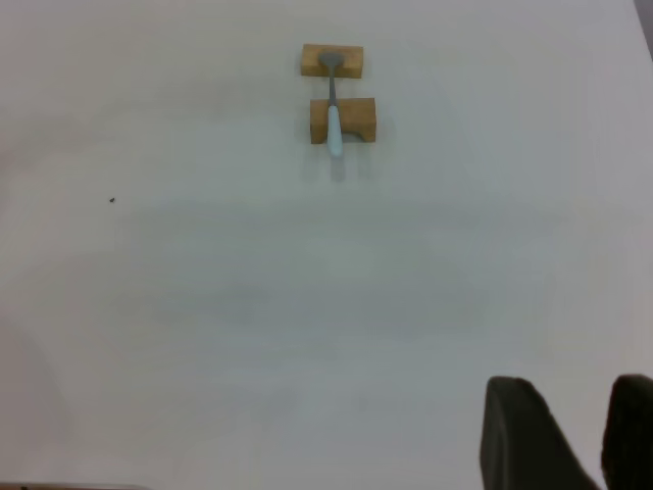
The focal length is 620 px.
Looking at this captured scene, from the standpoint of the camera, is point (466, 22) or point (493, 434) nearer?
point (493, 434)

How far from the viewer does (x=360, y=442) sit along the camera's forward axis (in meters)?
0.472

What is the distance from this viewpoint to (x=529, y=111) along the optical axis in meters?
0.621

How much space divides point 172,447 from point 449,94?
16.61 inches

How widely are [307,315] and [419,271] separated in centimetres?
10.6

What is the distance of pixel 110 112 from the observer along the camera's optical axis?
2.027 ft

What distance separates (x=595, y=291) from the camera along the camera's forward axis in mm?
531

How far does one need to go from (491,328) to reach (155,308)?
28.0cm

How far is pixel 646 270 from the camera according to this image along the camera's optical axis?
0.541 m

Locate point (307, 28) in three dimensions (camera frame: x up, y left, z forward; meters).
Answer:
(0.240, 0.015, 0.672)

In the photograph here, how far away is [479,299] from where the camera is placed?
0.527m

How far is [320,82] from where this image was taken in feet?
2.093

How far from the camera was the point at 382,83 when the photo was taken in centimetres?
63.8

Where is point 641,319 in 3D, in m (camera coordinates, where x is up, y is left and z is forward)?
(-0.057, -0.265, 0.520)

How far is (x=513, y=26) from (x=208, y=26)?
0.328 metres

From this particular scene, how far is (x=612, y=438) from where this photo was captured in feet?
0.413

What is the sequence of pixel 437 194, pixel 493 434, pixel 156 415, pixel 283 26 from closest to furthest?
1. pixel 493 434
2. pixel 156 415
3. pixel 437 194
4. pixel 283 26

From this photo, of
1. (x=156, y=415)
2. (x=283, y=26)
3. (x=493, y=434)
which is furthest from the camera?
(x=283, y=26)

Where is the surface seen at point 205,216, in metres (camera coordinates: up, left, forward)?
(0.030, 0.105, 0.564)

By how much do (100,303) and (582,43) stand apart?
0.549 m

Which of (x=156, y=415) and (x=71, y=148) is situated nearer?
(x=156, y=415)

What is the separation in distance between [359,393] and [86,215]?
0.957ft

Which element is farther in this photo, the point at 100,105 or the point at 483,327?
the point at 100,105
